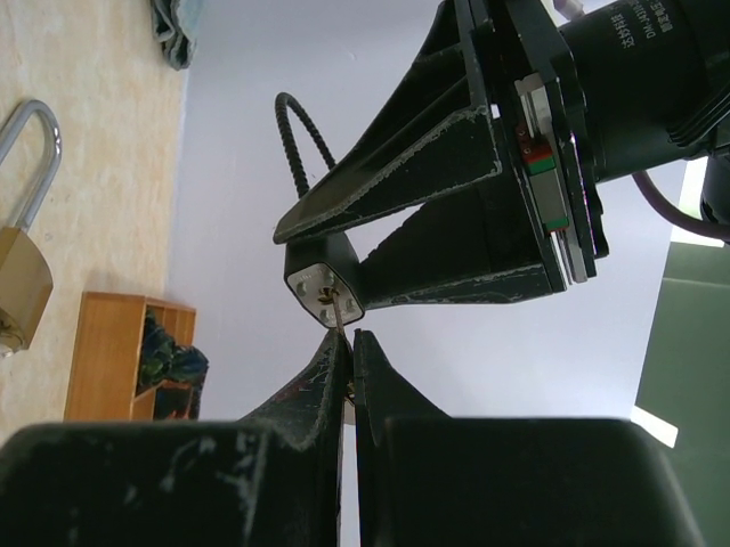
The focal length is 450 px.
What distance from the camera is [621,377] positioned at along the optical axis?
885 mm

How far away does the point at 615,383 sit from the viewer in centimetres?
88.4

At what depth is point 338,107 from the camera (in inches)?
27.87

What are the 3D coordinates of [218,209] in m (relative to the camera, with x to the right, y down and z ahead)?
(-0.228, -0.106, 0.694)

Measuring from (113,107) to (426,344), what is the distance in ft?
1.926

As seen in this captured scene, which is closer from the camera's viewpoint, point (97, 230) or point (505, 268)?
point (505, 268)

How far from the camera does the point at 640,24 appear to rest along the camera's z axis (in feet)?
0.424

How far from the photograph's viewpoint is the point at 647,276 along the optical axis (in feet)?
2.840

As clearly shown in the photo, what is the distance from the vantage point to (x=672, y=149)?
0.462 ft

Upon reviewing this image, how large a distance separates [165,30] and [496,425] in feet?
1.909

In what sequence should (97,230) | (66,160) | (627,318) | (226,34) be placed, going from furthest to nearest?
(627,318) > (226,34) > (97,230) > (66,160)

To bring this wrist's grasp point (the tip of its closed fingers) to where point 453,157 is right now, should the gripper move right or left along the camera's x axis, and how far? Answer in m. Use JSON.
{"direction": "right", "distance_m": 0.028}

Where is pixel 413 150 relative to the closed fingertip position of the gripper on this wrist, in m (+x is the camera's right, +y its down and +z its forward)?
(0.017, -0.055, -0.026)

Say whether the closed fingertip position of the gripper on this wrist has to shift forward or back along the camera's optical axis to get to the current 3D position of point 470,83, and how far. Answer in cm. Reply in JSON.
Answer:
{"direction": "back", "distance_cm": 2.6}

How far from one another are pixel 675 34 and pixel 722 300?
1228 mm

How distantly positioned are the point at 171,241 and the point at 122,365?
1.180 ft

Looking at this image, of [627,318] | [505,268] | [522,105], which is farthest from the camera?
[627,318]

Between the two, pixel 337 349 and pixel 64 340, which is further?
pixel 64 340

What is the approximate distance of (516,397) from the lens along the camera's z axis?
0.844 meters

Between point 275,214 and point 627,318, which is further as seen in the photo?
point 627,318

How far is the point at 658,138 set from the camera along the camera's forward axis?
0.449ft

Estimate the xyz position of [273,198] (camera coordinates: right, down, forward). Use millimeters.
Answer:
(-145, -124, 708)

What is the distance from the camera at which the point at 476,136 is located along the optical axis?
0.118 meters

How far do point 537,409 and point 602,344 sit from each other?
0.592 ft

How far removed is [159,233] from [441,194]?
0.568m

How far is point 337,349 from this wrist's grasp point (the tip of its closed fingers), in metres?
0.031

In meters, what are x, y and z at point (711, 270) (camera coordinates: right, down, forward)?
(0.817, -0.016, 1.042)
